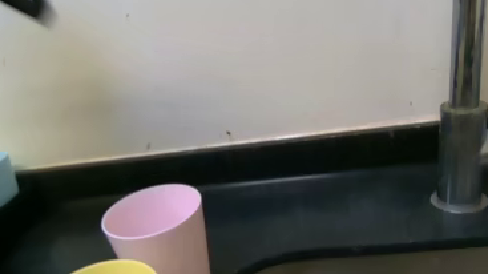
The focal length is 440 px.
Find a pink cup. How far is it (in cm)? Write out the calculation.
Pixel: (152, 238)
Opposite edges: (117, 255), (207, 244)
Apparent size = √((207 − 117)² + (255 − 244)²) = 91 px
Physical size ≈ 6.7 cm
Distance from the camera = focal length × physical size / apparent size = 440 × 6.7 / 91 = 32.4 cm
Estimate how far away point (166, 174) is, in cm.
52.5
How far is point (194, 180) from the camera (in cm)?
52.3
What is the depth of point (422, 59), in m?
0.447
